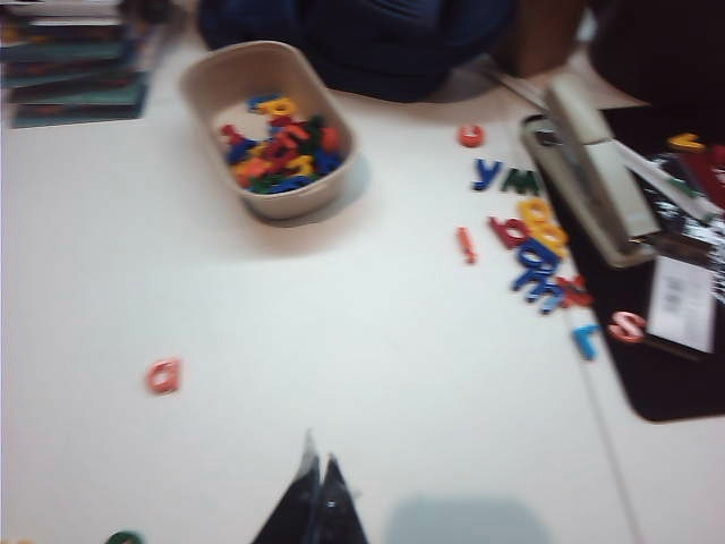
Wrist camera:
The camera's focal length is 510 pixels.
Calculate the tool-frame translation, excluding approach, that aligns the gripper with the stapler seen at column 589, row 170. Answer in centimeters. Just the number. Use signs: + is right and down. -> [17.1, 6.0]
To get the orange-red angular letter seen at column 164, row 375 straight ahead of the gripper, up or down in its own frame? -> down
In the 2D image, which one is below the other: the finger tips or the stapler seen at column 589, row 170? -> the finger tips
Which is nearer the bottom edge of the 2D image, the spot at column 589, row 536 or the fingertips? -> the spot at column 589, row 536
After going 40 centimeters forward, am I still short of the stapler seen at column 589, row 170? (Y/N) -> N
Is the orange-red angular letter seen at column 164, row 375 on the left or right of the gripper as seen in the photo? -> left
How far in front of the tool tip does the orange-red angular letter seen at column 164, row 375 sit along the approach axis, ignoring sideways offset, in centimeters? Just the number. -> 20.1
